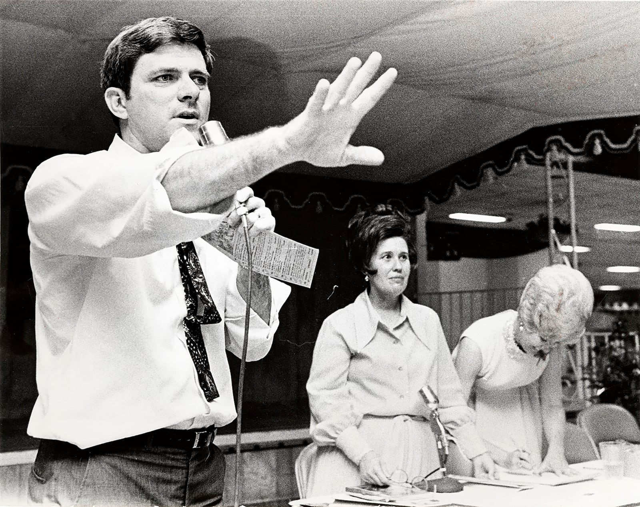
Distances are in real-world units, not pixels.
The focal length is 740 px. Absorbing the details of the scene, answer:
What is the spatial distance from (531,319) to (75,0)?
1543 mm

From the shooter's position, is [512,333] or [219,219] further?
[512,333]

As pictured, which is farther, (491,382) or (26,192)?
(491,382)

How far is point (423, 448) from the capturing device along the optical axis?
6.72 feet

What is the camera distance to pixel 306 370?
6.58ft

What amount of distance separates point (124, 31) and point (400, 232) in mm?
914

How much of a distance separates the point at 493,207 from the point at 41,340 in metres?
1.39

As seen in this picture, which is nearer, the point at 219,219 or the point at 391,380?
the point at 219,219

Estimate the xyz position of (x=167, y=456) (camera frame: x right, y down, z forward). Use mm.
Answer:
(-294, 390, 1412)

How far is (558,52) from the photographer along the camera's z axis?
7.20 ft

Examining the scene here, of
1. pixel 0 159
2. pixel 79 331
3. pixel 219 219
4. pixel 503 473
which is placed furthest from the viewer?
pixel 503 473

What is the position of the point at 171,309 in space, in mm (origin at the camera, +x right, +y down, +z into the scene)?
(-294, 110, 1456)

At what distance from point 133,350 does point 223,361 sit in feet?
0.75

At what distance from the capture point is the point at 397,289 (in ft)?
6.83

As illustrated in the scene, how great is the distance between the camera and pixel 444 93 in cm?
218

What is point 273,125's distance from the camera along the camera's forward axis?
6.41 ft

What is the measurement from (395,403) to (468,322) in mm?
358

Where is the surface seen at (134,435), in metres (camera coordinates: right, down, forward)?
(-0.34, 0.34, 1.36)

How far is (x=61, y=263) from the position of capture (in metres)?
1.35

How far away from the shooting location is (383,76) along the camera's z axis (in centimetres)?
110

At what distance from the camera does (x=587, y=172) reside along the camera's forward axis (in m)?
2.32

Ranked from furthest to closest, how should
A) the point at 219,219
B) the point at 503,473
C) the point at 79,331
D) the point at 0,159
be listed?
the point at 503,473, the point at 0,159, the point at 79,331, the point at 219,219

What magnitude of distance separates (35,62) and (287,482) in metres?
1.27
